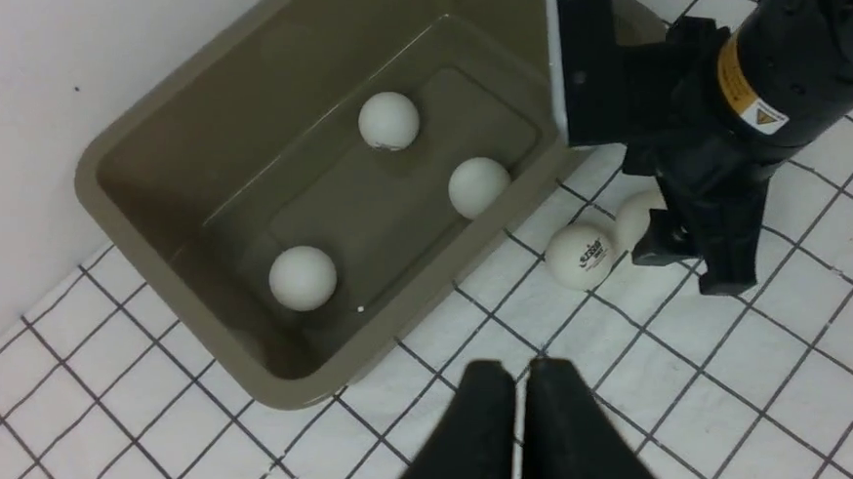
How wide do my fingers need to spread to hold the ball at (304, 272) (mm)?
39 millimeters.

